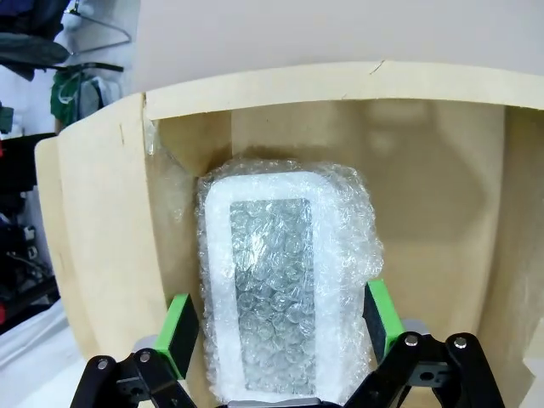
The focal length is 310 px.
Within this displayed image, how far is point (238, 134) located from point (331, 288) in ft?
0.375

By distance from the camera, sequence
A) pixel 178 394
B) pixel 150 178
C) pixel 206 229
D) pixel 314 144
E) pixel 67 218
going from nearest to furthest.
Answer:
pixel 178 394 < pixel 150 178 < pixel 206 229 < pixel 314 144 < pixel 67 218

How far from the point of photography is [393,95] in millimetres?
88

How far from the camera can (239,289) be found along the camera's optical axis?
15.2 centimetres

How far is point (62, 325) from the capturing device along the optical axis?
1.191 m

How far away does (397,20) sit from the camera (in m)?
0.155

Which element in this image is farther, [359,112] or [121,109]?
[359,112]

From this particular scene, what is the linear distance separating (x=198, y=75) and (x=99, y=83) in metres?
1.206

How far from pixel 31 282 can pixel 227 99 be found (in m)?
2.336

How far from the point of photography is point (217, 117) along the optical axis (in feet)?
0.587

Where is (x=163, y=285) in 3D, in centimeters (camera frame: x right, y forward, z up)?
(-5.2, 13.5, -3.6)

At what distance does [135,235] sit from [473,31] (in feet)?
0.750

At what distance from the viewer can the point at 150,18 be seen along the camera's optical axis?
0.203m

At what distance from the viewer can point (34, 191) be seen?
5.245 ft

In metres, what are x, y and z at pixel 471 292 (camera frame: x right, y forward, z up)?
(0.134, 0.176, -0.058)

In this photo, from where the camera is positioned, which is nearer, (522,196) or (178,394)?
(178,394)

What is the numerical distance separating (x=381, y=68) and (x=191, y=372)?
17.1cm

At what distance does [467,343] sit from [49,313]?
5.801 ft

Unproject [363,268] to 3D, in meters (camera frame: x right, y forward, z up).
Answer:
(0.042, 0.142, -0.028)

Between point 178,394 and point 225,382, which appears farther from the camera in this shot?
point 225,382

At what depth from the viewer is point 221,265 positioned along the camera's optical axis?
0.153m

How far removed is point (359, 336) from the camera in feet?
0.477

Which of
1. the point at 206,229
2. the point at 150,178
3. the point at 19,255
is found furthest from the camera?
the point at 19,255
